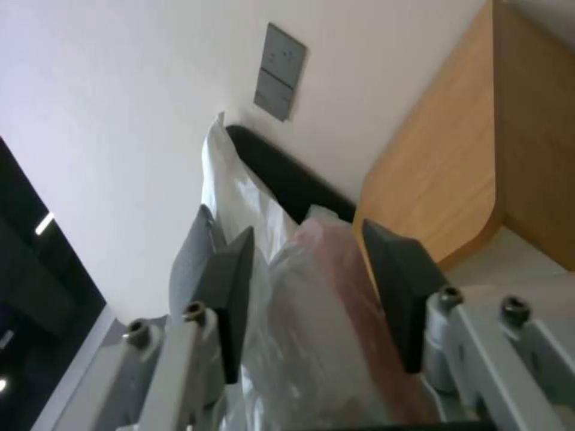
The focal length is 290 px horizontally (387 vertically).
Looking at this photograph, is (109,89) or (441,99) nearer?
(441,99)

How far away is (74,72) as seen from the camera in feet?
3.215

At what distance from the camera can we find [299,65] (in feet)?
2.135

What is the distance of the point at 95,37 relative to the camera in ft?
2.761

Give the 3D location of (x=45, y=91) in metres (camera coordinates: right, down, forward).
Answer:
(-0.940, -0.362, 1.129)

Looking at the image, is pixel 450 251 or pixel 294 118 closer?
pixel 450 251

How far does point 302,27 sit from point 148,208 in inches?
43.61

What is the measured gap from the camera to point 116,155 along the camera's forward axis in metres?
1.219

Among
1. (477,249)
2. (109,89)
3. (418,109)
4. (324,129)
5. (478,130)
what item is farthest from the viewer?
(109,89)

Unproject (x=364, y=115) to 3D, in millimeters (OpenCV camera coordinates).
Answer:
(176, -171, 668)

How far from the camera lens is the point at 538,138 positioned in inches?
12.82

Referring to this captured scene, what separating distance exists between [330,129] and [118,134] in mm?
849

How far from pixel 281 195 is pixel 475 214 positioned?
0.579 meters

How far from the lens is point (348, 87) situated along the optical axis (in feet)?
2.095

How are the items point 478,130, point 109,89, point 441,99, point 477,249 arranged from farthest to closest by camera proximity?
point 109,89
point 441,99
point 478,130
point 477,249

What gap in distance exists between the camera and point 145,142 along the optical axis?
107.7 centimetres

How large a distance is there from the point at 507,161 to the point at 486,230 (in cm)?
7.0

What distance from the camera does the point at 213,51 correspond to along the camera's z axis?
0.716 meters

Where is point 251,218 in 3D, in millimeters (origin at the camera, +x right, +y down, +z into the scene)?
(-95, 6, 784)

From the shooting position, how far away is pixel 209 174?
2.622 ft

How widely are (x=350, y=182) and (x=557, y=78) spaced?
0.465 m

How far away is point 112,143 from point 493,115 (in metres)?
1.275
